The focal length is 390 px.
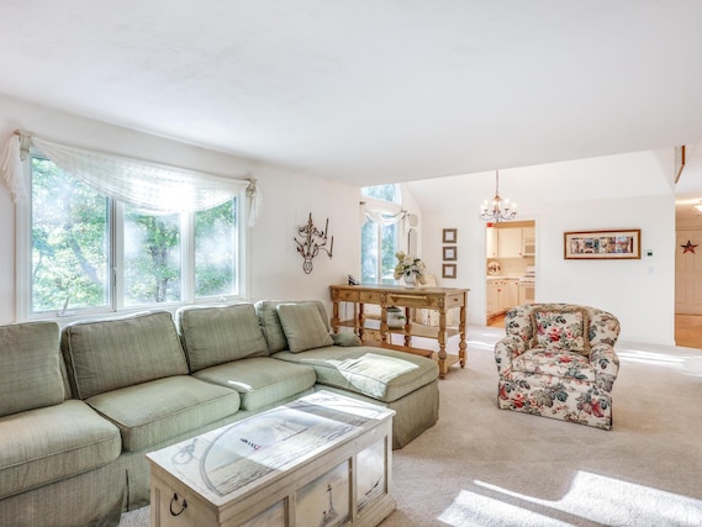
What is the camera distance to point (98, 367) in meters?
2.31

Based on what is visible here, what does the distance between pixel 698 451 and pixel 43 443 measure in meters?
3.69

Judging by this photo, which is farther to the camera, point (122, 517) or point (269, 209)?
point (269, 209)

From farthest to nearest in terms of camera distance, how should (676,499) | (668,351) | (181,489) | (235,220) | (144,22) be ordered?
(668,351) → (235,220) → (676,499) → (144,22) → (181,489)

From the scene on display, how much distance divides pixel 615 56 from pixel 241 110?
2.21 meters

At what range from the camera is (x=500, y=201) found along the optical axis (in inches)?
234

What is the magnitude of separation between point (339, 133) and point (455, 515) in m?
2.69

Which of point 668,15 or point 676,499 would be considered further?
point 676,499

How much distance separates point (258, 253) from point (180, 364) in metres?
1.63

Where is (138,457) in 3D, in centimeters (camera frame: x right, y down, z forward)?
(-108, 99, 198)

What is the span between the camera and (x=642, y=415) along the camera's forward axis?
10.1 feet

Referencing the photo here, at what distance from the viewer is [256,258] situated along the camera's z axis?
4.06m

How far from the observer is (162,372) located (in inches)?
101

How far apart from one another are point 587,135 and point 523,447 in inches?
97.6

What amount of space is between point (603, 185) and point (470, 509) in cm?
558

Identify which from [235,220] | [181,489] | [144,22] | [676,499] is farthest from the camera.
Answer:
[235,220]

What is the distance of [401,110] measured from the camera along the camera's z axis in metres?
2.68

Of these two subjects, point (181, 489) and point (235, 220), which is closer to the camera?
point (181, 489)

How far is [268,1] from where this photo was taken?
60.7 inches

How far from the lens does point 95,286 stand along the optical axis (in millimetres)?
2938

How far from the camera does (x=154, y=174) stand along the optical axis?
10.4 ft

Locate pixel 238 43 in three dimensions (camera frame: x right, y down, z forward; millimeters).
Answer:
(-535, -1048, 1853)

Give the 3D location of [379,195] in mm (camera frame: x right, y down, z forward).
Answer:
(480, -1146, 6531)
